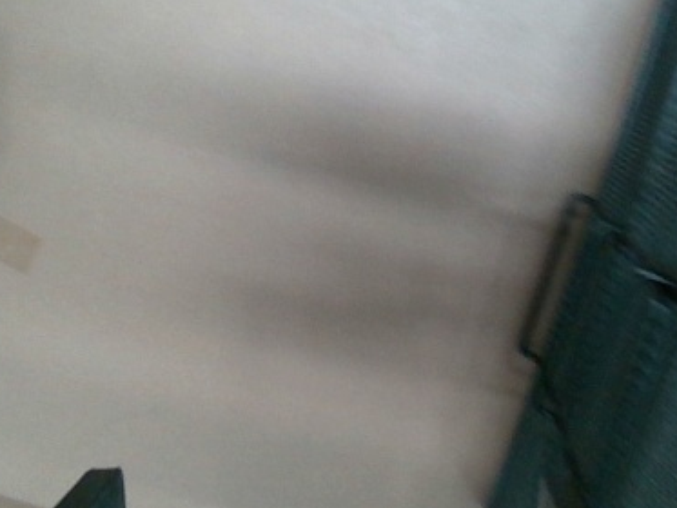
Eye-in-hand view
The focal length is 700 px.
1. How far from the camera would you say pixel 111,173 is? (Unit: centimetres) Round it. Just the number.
37
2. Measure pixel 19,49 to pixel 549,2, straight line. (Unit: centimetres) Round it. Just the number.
27
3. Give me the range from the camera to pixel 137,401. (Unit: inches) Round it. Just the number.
16
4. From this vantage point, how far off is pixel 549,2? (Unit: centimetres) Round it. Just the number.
33
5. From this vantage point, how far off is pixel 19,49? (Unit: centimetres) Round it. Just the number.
36
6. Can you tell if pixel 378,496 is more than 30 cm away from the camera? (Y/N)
Y
